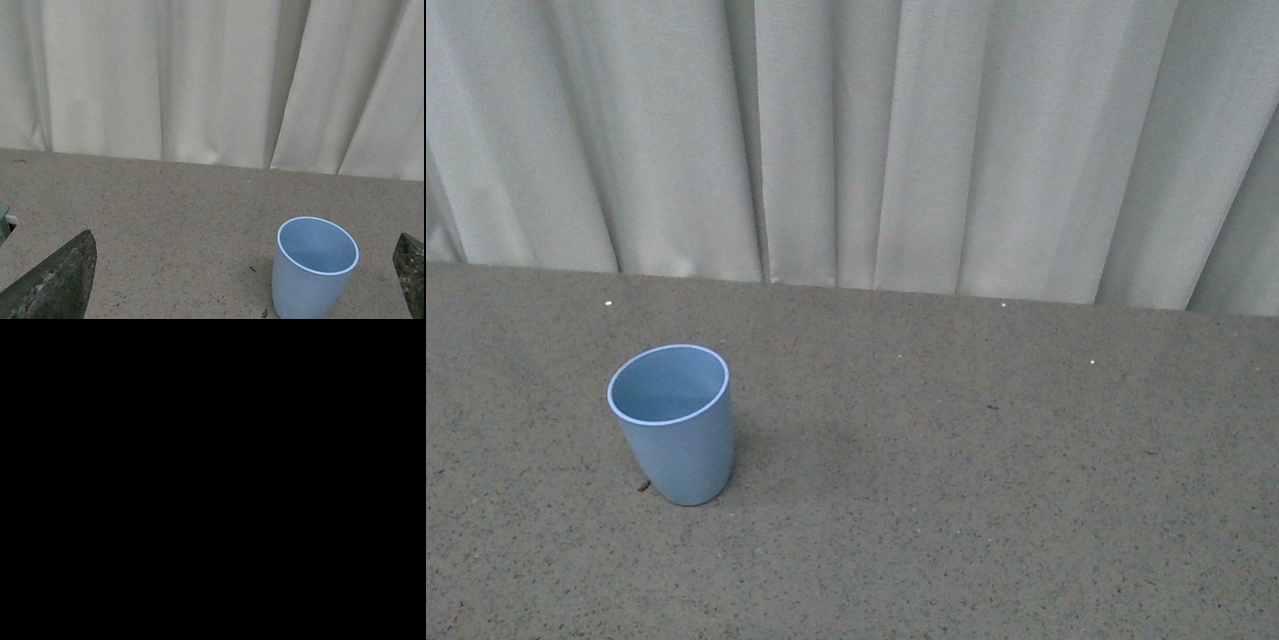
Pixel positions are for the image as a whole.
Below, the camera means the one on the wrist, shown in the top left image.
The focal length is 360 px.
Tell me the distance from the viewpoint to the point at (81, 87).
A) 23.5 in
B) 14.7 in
A) 23.5 in
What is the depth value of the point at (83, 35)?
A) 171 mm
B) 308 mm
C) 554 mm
C) 554 mm
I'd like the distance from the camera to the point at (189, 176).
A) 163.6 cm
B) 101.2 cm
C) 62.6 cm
C) 62.6 cm
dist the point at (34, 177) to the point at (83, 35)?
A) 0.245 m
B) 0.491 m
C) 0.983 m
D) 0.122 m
A) 0.245 m
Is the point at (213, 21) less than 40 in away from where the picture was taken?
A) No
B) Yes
B) Yes
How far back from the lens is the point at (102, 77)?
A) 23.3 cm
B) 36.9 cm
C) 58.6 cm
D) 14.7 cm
C) 58.6 cm
